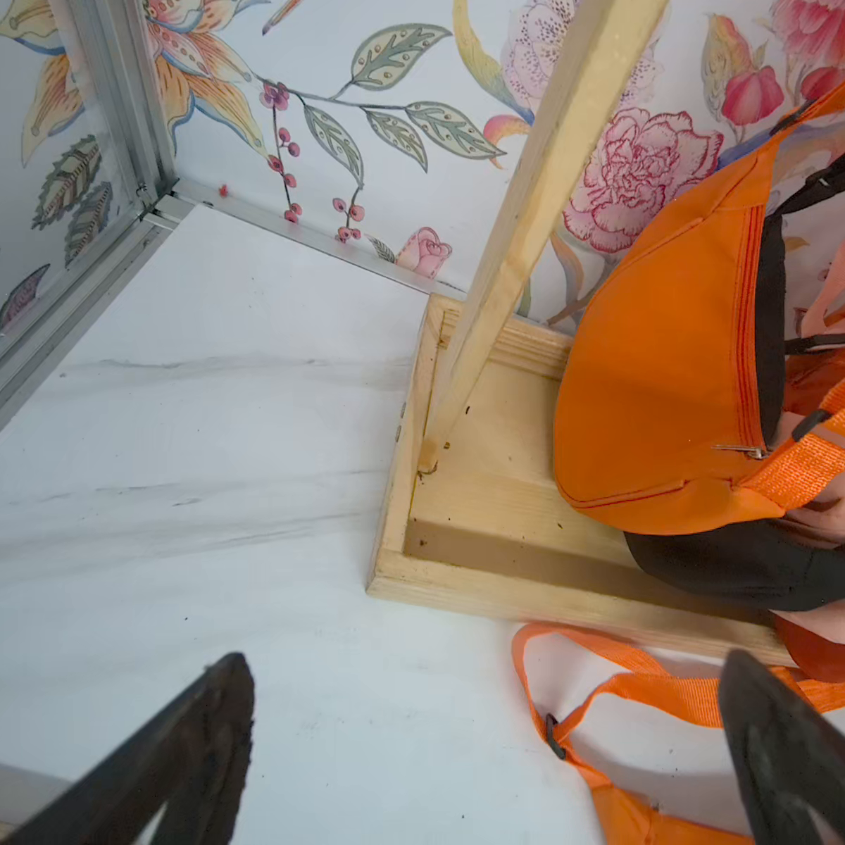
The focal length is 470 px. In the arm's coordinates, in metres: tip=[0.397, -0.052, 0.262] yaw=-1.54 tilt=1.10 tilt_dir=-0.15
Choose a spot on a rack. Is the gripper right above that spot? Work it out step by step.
Rack: at (478, 584)
Going straight down, the gripper lands at: (356, 732)
Offset right in the picture: about 0.060 m
Offset up in the picture: about 0.074 m
Picture right, in the arm's axes = (cos(yaw), sin(yaw)) = (cos(-1.54), sin(-1.54)) = (0.031, -1.000)
Picture up, in the arm's axes = (-sin(yaw), cos(yaw)) = (1.000, 0.031)
Move = offset right * picture right + offset up * picture up = 0.060 * (0.031, -1.000) + 0.074 * (1.000, 0.031) = (0.076, -0.058) m
Goal = tip + move = (0.397, -0.052) + (0.076, -0.058) = (0.473, -0.110) m
Length of the move = sqrt(0.076^2 + (-0.058)^2) = 0.096 m
Lined up (within 0.02 m)? 0.096 >= 0.02, so no
